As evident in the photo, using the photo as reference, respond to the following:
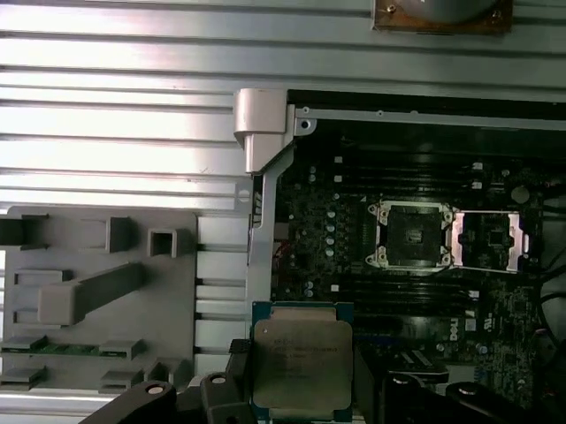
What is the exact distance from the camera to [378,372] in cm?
12.1

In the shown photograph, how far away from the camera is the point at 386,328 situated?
0.38 m

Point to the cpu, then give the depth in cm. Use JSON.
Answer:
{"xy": [301, 366], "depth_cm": 15.0}

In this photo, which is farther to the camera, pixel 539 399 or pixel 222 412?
pixel 539 399

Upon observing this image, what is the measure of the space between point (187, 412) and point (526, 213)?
41.2cm

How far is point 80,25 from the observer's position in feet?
1.33

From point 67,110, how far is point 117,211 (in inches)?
5.25

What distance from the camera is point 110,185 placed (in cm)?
40.6

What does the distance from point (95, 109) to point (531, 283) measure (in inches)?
20.91

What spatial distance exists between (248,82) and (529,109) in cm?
28.1

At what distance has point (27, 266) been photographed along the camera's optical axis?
0.40m

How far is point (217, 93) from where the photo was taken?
406 millimetres

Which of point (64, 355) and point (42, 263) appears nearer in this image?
point (64, 355)

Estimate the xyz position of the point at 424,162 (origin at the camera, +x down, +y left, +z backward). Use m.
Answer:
(-0.057, -0.156, -0.380)

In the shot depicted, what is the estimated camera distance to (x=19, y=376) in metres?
0.38

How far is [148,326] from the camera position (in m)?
0.40

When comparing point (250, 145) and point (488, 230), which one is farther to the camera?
point (488, 230)

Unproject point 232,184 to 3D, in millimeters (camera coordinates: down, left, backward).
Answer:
(-36, 57, -406)
